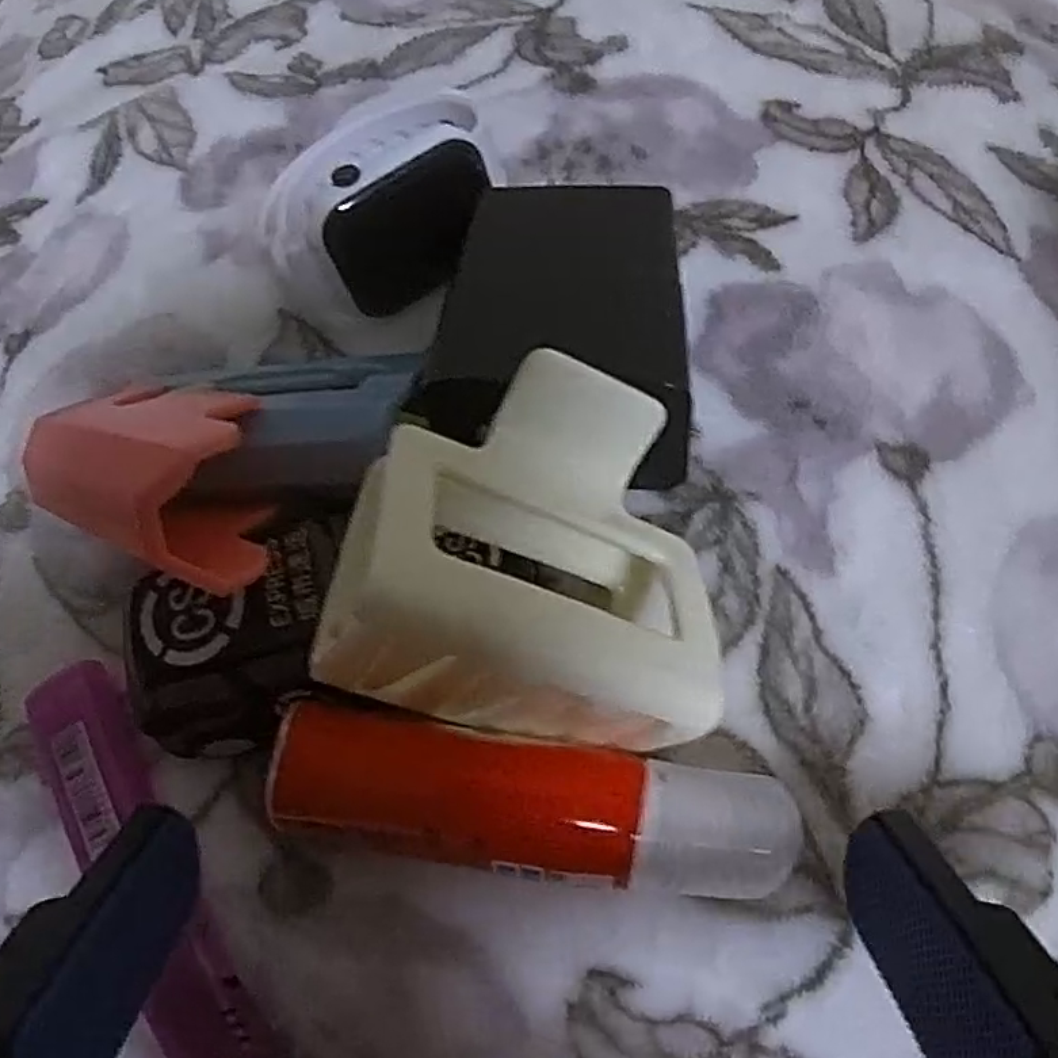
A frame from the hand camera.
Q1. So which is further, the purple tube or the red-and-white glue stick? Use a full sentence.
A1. Depth comparison of the purple tube and the red-and-white glue stick: the farther is the purple tube.

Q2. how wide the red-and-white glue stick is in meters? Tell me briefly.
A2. Width-wise, the red-and-white glue stick comes in at 0.019m.

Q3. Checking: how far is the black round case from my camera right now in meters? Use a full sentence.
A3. Relative to the camera, the black round case sits at a depth of 0.119m.

